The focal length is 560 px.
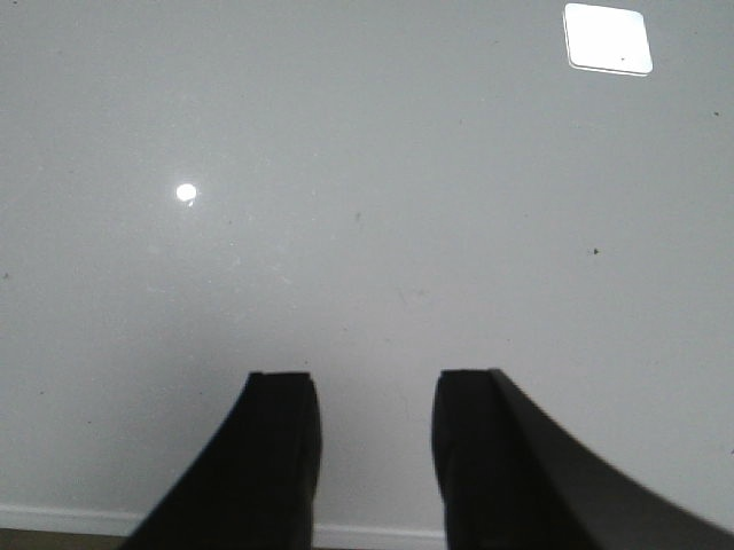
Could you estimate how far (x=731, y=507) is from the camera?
29.7 cm

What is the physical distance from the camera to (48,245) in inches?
12.79

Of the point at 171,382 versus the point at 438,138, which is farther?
the point at 438,138

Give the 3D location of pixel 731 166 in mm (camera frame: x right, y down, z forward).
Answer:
(255, -66, 395)

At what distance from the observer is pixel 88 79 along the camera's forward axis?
14.84 inches

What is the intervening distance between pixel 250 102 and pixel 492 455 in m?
0.34

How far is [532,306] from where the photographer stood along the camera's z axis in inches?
13.20

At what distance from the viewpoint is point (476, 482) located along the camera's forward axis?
0.265ft

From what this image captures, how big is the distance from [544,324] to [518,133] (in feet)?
0.45

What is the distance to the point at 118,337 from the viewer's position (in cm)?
30.6

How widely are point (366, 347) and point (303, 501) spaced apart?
0.766ft

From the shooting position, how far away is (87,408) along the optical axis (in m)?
0.29

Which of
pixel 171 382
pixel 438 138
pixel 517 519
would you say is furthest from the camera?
pixel 438 138

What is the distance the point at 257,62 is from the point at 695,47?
0.34 m

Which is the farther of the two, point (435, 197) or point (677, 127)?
point (677, 127)

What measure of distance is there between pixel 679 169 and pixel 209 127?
12.52 inches

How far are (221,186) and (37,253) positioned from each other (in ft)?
0.36

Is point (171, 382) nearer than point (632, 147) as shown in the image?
Yes

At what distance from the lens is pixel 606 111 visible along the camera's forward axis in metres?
0.41

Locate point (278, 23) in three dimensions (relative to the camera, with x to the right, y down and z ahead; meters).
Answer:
(-0.062, -0.174, 0.414)

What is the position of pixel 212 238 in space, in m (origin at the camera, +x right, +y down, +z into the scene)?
(-0.089, -0.014, 0.336)

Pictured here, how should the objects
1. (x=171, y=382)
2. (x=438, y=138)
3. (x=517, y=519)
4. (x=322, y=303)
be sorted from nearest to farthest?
(x=517, y=519) → (x=171, y=382) → (x=322, y=303) → (x=438, y=138)

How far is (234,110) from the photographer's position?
377mm
